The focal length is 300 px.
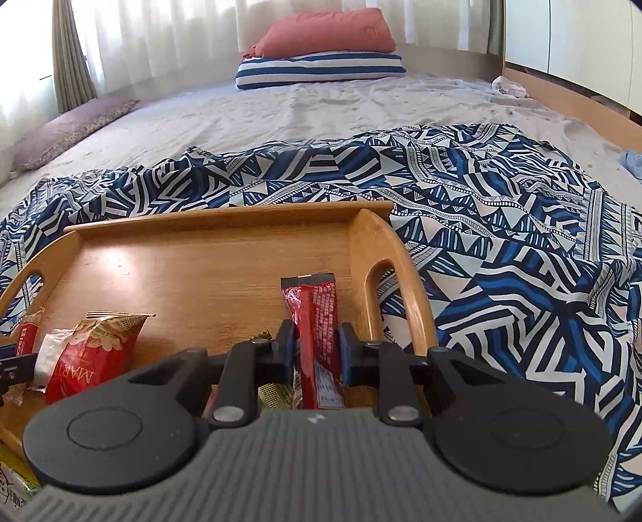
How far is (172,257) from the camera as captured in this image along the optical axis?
24.1 cm

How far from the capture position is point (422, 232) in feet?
0.824

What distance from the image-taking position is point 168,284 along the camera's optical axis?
0.712 feet

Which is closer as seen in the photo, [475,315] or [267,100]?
[475,315]

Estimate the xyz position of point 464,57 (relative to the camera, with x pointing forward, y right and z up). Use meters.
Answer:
(1.153, 0.753, 1.021)

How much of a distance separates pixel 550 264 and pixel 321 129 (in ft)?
1.402

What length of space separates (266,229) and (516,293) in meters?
0.210

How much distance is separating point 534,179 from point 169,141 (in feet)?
2.239

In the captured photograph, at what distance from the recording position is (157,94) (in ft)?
4.153

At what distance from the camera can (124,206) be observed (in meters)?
0.328

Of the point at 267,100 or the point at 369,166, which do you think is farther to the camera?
the point at 267,100

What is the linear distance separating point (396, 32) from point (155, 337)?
1541mm

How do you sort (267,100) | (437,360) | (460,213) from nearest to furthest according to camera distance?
(437,360)
(460,213)
(267,100)

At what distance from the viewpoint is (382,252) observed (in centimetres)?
19.9

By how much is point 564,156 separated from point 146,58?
1756 mm

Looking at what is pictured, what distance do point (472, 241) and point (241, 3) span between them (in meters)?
1.505

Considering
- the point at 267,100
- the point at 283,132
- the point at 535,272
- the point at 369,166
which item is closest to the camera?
the point at 535,272

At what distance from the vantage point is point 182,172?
1.104 ft

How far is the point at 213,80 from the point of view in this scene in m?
1.256

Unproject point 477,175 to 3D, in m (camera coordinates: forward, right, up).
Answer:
(0.318, 0.193, 0.098)

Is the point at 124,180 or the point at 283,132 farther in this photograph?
the point at 283,132

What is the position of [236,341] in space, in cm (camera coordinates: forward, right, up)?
(17.7, -5.1, -5.3)

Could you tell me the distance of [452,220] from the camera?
0.862ft
